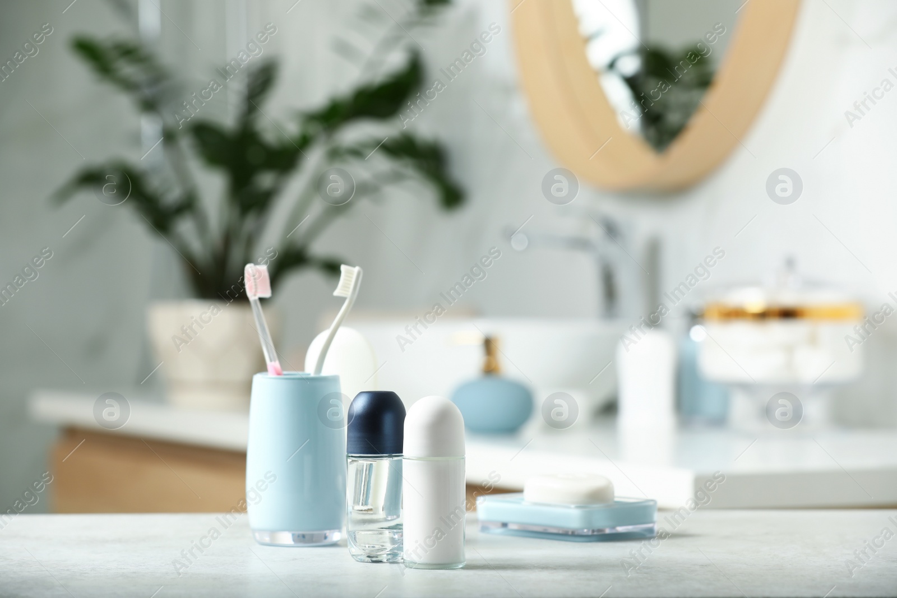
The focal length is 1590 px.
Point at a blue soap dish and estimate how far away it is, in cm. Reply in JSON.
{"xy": [568, 519], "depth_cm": 102.3}
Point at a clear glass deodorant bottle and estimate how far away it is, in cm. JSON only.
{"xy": [375, 477], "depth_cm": 96.9}
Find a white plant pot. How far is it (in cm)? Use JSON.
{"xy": [206, 351], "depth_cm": 209.8}
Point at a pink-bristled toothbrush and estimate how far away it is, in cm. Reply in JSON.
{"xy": [253, 293], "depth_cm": 101.2}
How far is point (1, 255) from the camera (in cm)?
278.0
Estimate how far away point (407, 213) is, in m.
2.535
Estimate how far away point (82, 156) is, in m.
2.905
